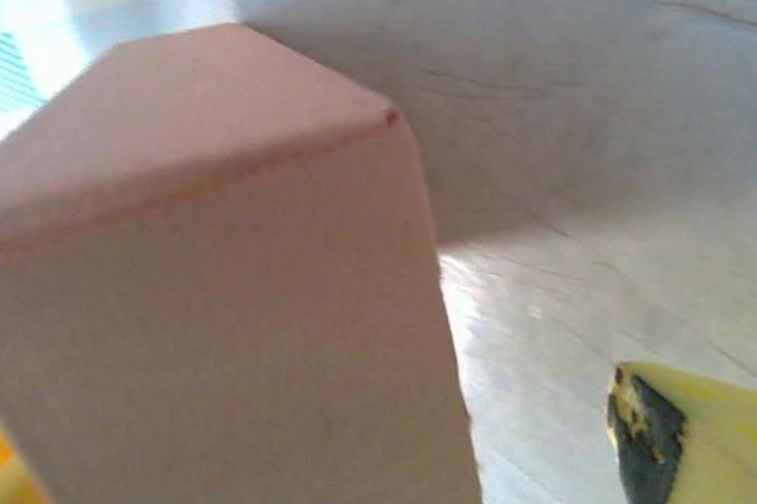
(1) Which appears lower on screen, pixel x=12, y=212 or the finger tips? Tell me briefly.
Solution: In the camera image, the finger tips appear lower than pixel x=12, y=212.
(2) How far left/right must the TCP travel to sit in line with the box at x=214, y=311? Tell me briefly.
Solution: Around 2.3cm to the left.
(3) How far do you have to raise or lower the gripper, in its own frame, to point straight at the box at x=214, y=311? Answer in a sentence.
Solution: Moving 2.5cm up aligns it.
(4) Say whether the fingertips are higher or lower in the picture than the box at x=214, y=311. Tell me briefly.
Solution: The fingertips are lower in the picture.
